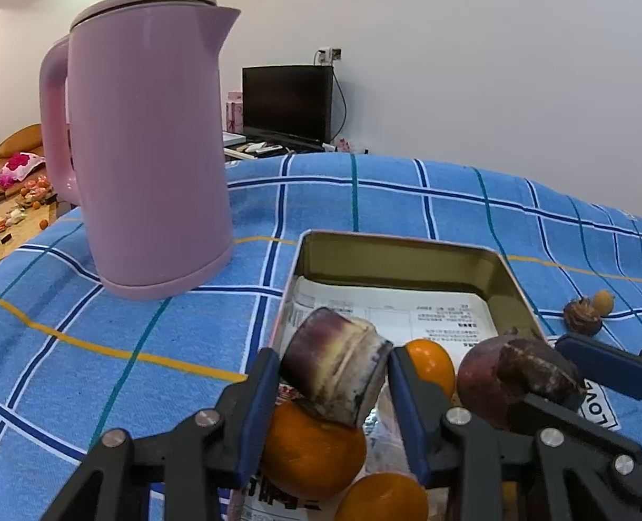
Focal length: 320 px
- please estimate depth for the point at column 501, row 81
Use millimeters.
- 1039 mm
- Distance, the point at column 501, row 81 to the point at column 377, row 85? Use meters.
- 0.631 m
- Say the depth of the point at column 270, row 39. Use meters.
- 1.770 m
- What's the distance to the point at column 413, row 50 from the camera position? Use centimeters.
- 123.8 cm
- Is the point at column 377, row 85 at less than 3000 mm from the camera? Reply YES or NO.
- YES
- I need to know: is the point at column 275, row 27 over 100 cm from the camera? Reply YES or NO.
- YES
